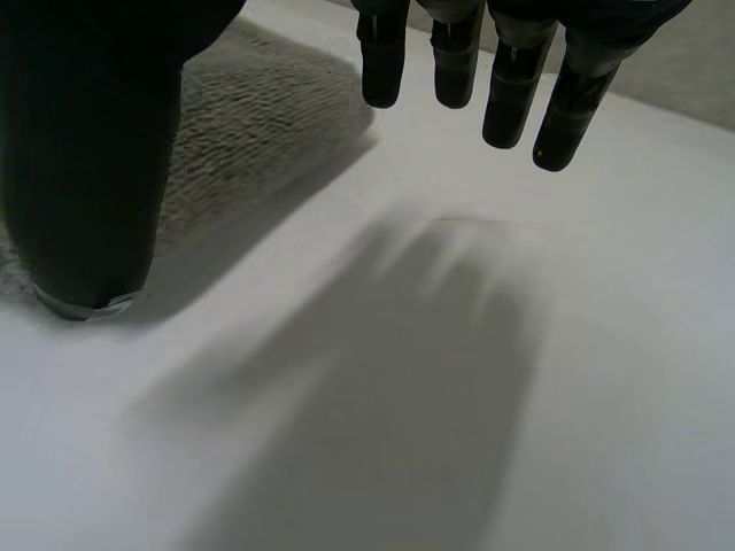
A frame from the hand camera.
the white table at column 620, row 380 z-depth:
18.1 cm
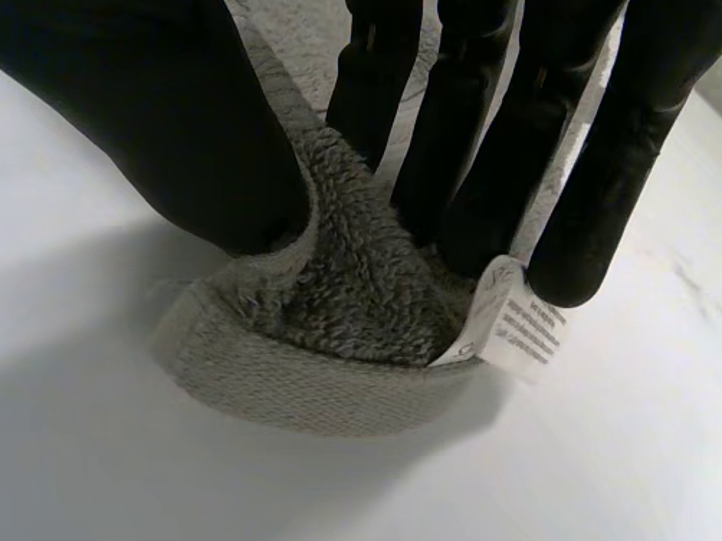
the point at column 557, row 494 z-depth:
15.2 cm
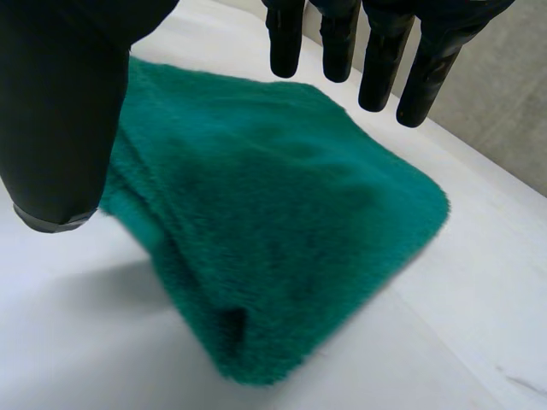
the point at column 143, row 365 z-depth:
12.4 cm
